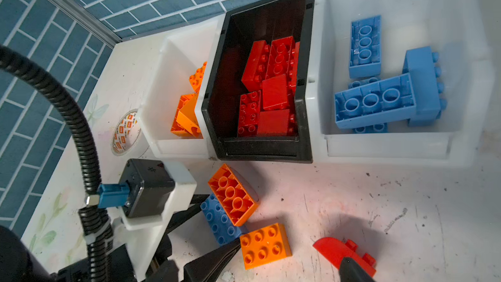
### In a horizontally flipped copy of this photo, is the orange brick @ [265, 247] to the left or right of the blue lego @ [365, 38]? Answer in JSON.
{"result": "right"}

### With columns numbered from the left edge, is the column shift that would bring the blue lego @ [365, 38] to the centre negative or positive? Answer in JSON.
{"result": "negative"}

